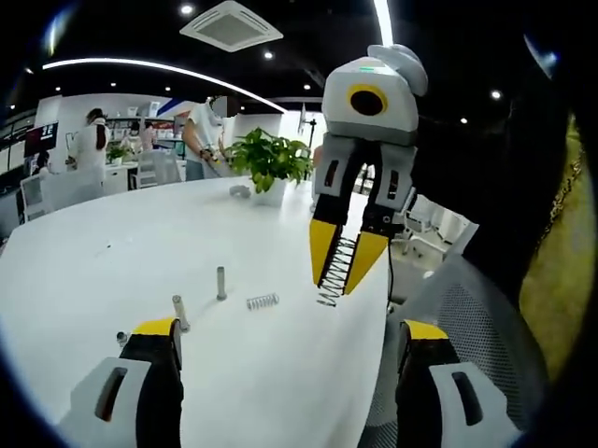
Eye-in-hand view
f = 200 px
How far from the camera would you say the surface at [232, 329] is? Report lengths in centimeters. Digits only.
24.0

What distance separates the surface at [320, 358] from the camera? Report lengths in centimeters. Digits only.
21.8

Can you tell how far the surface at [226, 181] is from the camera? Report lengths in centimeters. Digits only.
132.5

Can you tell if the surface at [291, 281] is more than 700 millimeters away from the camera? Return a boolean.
false

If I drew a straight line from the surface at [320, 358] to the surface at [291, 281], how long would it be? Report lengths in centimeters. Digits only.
17.6

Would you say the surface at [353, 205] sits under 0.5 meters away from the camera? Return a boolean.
false

